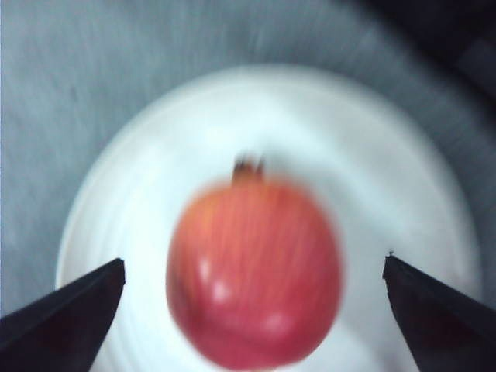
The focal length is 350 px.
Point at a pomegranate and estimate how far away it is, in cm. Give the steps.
Pixel: (253, 280)
Edge pixels: (193, 200), (315, 347)
Apparent size = √((315 − 193)² + (347 − 200)²) = 191 px
Actual size ≈ 7.4 cm
Depth = focal length × actual size / apparent size = 350 × 7.4 / 191 = 13.6 cm
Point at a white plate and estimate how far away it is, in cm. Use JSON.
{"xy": [321, 129], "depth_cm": 20.5}
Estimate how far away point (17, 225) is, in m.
0.222
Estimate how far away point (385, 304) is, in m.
0.114
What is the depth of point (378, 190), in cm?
19.3
